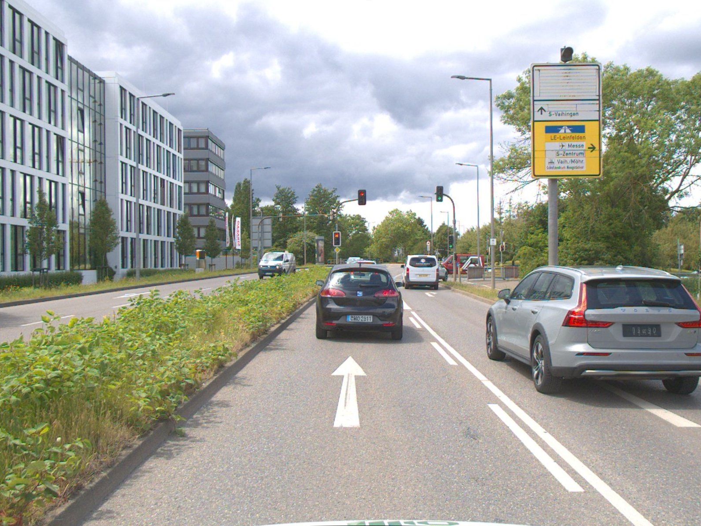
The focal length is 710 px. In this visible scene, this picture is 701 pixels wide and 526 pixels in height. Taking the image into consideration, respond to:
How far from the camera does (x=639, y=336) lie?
7.33 metres

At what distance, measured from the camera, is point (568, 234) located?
3845cm

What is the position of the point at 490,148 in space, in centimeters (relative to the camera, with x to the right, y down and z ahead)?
(681, -529, 3413)

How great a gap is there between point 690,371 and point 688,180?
1414 inches

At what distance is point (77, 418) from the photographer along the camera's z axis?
5113 mm

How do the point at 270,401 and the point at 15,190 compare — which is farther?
the point at 15,190

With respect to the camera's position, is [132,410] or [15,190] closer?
[132,410]

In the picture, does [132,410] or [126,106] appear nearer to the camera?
[132,410]

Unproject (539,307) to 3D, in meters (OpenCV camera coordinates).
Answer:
(2.40, 0.54, 8.91)

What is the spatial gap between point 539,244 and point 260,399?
36.0 metres

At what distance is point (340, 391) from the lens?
8379mm

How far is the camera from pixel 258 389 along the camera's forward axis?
8.43 metres

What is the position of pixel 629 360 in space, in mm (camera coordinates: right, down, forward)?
(2867, 959, 7213)

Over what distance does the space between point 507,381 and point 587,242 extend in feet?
102

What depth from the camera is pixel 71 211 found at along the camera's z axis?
188 feet

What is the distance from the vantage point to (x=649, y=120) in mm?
34407

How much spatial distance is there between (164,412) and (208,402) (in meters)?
1.61

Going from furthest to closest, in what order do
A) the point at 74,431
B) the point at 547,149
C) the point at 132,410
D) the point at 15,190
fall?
1. the point at 15,190
2. the point at 547,149
3. the point at 132,410
4. the point at 74,431

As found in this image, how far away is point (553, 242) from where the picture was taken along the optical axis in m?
40.0

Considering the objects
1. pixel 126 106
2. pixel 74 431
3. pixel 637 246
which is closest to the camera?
pixel 74 431

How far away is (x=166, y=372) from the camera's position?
251 inches

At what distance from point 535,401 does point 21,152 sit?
49320mm

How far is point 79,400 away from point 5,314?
17.1 meters
